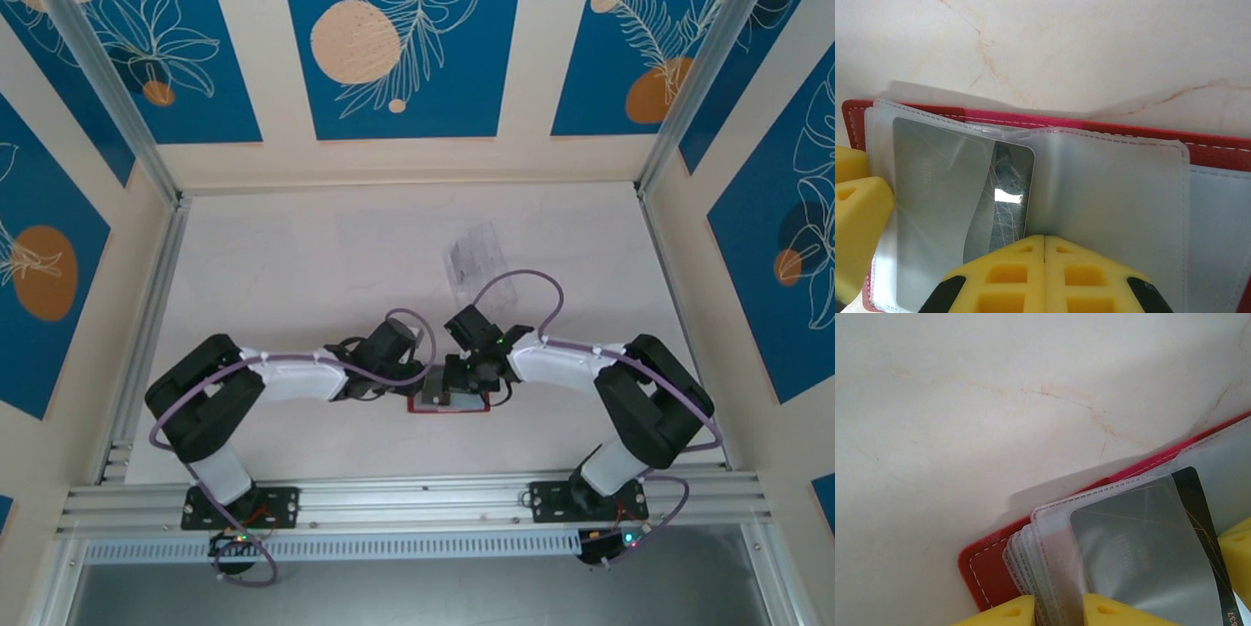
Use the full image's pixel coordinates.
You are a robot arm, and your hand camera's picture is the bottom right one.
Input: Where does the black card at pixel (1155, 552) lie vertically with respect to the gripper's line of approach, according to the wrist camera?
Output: Up 0.014 meters
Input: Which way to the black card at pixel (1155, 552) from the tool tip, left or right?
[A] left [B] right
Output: B
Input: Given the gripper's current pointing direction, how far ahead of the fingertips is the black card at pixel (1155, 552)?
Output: 0.011 meters
